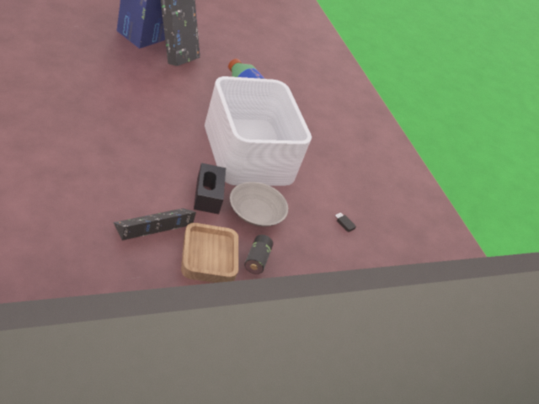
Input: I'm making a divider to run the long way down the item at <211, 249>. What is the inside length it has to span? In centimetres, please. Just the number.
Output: 8.9
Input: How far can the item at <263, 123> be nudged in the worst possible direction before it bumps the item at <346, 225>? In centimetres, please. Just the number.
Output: 10.6
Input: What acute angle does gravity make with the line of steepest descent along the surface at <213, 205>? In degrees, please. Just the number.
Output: 0
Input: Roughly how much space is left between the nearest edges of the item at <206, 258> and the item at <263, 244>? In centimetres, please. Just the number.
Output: 1.1
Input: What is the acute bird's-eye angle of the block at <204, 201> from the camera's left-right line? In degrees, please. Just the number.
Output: 90
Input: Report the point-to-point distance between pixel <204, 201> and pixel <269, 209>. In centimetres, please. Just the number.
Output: 12.6
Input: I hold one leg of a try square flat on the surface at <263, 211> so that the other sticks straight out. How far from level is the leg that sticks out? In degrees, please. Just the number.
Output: 90
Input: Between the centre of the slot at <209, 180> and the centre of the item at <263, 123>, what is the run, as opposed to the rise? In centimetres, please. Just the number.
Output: 16.7
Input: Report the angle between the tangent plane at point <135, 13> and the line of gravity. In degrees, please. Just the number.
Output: 0
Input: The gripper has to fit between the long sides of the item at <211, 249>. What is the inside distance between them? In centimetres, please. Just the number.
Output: 7.4
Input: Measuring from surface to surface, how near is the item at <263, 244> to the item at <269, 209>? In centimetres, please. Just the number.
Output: 2.5
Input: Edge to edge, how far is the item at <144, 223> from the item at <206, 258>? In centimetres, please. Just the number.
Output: 1.1
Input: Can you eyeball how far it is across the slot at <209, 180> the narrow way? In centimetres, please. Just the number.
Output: 2.3
